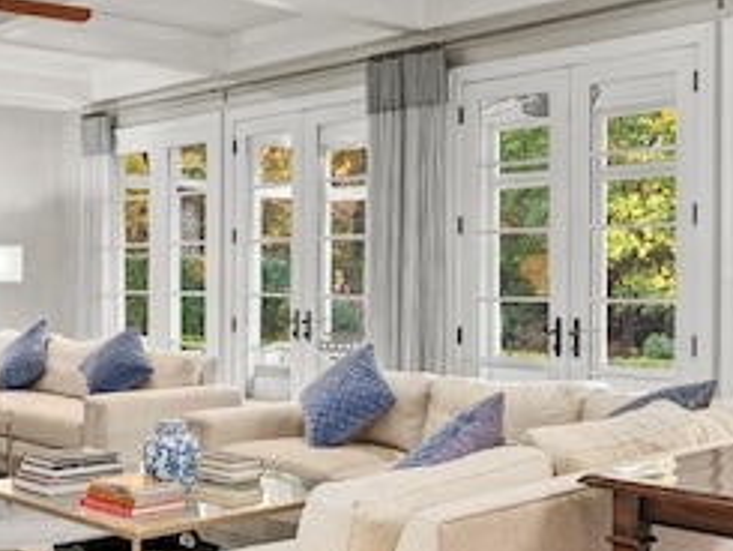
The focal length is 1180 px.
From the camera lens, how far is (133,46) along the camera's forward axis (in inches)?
292

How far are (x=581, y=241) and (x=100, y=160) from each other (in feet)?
14.4

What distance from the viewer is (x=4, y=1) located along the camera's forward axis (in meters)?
4.46

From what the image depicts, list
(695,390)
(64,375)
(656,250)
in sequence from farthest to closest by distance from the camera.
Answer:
(64,375) → (656,250) → (695,390)

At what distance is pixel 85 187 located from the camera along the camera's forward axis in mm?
9178

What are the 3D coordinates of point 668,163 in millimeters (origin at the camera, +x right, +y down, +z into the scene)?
(1410, -528, 5783)

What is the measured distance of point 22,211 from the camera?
30.2 ft

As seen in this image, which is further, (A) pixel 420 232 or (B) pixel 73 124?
(B) pixel 73 124

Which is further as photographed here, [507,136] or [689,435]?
[507,136]

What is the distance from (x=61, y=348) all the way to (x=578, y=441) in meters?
5.02

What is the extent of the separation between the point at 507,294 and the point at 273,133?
2202 mm

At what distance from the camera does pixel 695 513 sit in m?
2.42

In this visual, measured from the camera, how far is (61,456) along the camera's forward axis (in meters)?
4.11

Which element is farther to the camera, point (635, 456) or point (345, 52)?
point (345, 52)

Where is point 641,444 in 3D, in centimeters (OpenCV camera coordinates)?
(67, 42, 299)

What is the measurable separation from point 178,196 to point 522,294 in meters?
3.17

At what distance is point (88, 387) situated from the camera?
21.6 feet

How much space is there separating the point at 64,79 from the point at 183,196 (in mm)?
1379

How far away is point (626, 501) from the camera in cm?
249

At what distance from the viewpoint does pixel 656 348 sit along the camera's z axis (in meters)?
5.83

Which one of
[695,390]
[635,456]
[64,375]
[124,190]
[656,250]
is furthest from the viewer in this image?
[124,190]

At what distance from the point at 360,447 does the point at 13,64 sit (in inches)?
185

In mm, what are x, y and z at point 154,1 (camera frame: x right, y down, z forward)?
(-1240, -1592, 6777)
